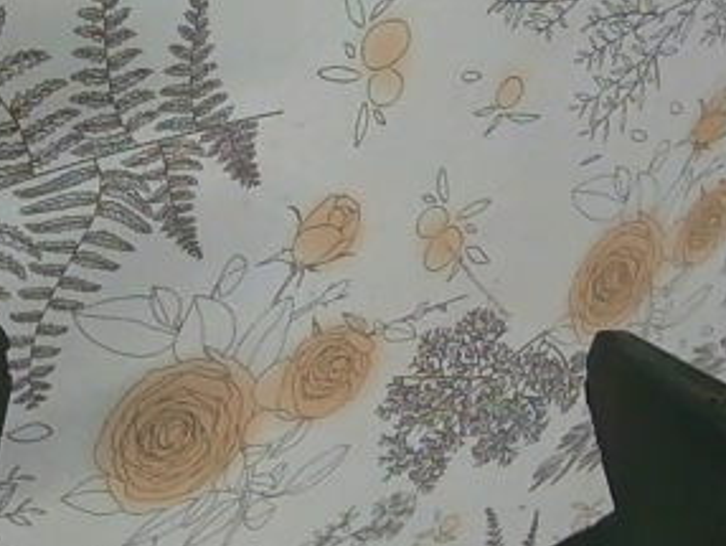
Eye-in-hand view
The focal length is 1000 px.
> So how far away from us is point (26, 501) in this picture (mm)? Answer in JSON.
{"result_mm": 210}
> Checking: how far is point (465, 501) from point (529, 389) (mm)? Answer in JSON.
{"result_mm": 40}
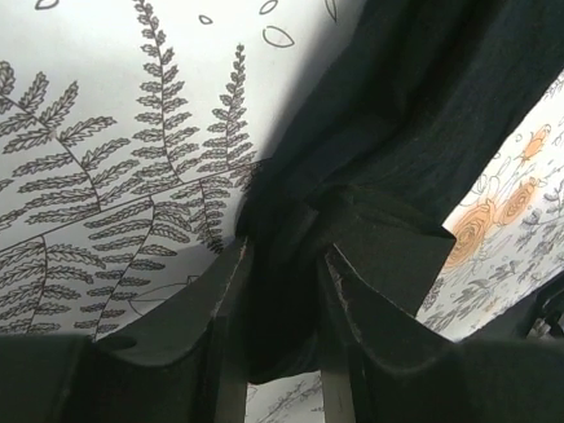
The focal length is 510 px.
> So how far away from us is point (246, 150) in this picture (mm)? Answer in JSON.
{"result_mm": 132}
> Checking: how far is point (387, 70) from point (393, 54) (mm)? Answer in JSON.
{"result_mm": 4}
